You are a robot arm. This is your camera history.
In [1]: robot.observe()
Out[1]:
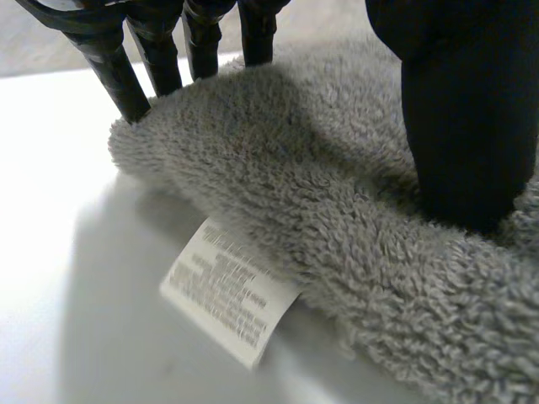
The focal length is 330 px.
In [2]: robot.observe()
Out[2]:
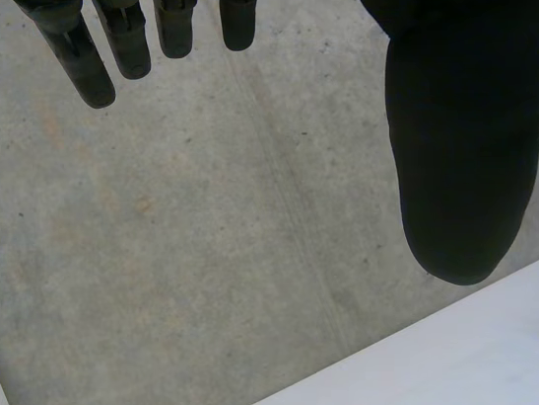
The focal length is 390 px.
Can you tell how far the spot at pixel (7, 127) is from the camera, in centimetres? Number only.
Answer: 63.5
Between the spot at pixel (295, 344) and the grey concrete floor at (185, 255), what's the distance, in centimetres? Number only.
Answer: 26.6
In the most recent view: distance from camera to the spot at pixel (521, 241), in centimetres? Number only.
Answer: 83.7
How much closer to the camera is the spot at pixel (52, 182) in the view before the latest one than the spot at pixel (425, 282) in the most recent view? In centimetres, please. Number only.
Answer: 46.2
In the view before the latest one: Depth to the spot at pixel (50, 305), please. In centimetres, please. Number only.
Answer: 23.4
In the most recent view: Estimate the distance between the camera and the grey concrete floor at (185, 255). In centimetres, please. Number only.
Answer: 69.0
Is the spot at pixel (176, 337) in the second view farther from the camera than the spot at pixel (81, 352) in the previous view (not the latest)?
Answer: yes
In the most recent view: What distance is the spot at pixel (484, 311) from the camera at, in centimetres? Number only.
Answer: 72.4
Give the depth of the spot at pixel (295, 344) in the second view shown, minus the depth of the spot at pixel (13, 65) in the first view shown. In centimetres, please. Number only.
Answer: 22.3
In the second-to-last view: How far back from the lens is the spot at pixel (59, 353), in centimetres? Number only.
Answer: 21.1
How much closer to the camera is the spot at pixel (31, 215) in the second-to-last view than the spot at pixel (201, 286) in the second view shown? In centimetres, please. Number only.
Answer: 40.3
